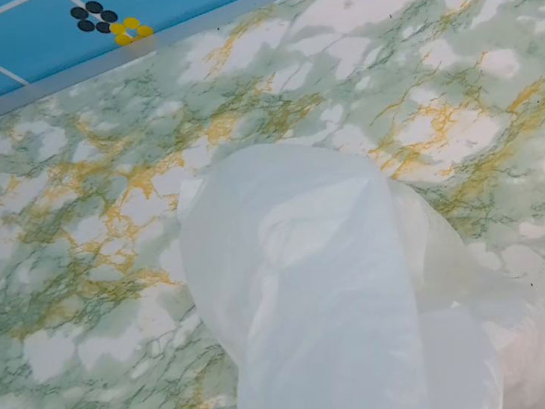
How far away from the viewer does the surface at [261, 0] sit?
Roughly 51.3 centimeters
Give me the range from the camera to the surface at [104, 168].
Roughly 51.6 centimeters
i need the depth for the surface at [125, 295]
Roughly 46.7 centimeters
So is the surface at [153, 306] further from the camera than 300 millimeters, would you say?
Yes
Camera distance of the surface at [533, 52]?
Roughly 38.7 centimeters
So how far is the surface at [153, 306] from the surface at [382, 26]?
Roughly 29.9 centimeters
